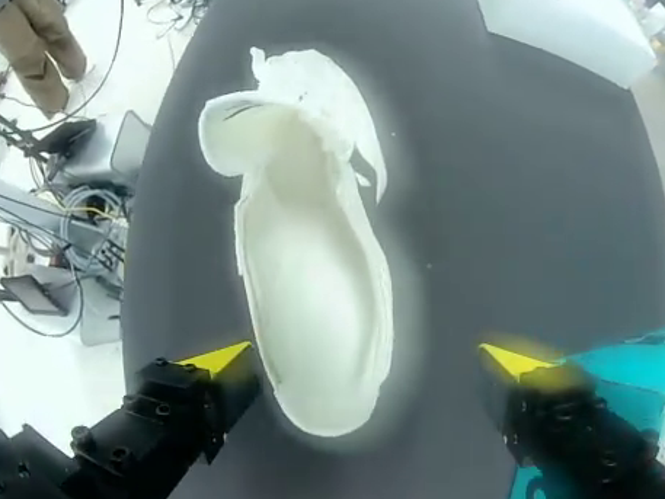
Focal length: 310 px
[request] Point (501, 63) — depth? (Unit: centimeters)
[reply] ~28.1 centimeters
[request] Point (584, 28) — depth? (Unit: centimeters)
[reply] ~21.5 centimeters
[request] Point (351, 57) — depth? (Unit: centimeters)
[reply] ~28.4 centimeters
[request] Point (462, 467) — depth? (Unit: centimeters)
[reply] ~21.8 centimeters
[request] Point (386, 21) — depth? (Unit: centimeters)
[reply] ~29.4 centimeters
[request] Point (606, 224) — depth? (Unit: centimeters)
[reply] ~24.7 centimeters
